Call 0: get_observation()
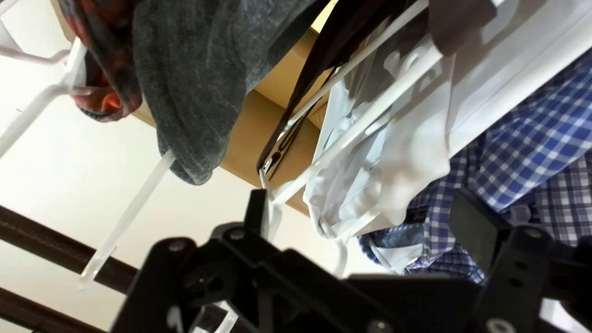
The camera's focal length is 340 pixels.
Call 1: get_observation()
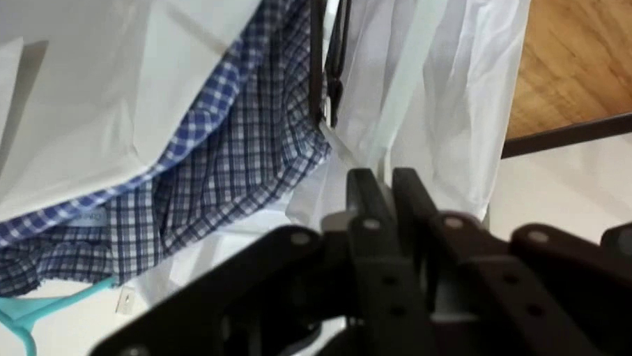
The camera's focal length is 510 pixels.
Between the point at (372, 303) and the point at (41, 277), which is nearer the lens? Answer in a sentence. The point at (372, 303) is nearer.
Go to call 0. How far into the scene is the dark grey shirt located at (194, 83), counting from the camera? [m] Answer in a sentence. It's about 0.203 m away.
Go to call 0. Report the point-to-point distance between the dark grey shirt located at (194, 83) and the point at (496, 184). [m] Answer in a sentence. I'd say 0.215 m.
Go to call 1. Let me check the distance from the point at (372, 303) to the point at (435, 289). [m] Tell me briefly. Best guess: 0.049 m.
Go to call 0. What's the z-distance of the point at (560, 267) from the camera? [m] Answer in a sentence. It's 0.111 m away.
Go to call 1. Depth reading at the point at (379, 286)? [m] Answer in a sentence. Its depth is about 0.098 m.
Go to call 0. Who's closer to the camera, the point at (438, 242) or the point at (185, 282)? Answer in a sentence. Pretty sure it's the point at (185, 282).
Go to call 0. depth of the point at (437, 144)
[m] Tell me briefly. Somewhere near 0.209 m.
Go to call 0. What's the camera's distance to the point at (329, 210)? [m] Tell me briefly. 0.319 m.
